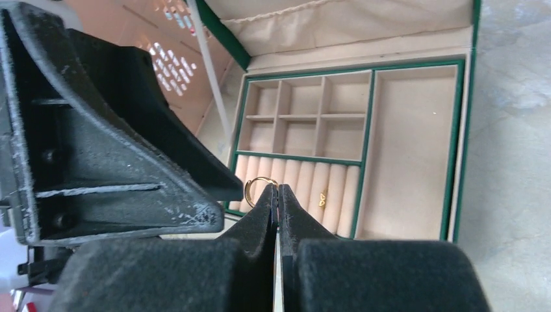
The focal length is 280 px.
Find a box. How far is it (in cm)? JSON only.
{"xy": [353, 116], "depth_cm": 25.4}
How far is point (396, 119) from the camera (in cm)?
24.8
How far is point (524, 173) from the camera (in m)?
0.226
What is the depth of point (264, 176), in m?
0.298
